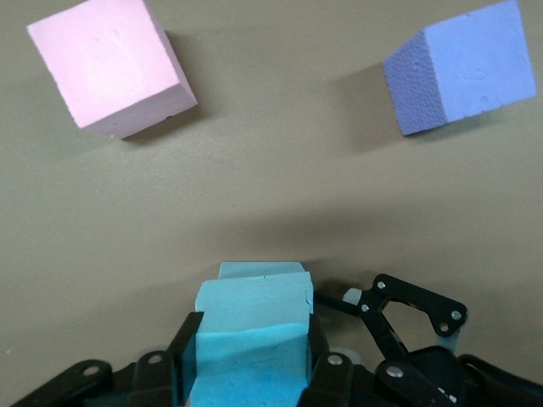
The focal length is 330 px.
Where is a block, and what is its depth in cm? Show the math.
Position in the image: (464, 67)
Edge pixels: (444, 20), (473, 114)
Size in pixels = √((473 − 444)² + (114 − 20)²) = 98 px
Actual size ≈ 5.8 cm
Depth = focal length × actual size ÷ size in pixels = 330 × 5.8 ÷ 98 = 19.5 cm
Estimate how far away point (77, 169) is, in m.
0.239
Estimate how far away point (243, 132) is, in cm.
24.6
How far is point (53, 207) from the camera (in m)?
0.241
